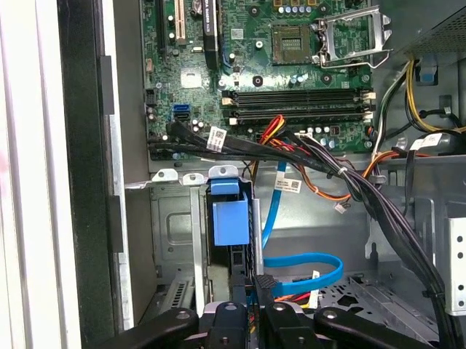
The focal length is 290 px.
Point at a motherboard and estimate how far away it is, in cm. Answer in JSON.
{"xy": [230, 65], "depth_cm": 30.7}
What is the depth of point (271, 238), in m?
0.331
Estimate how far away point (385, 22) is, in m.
0.286
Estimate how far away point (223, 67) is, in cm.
30.7
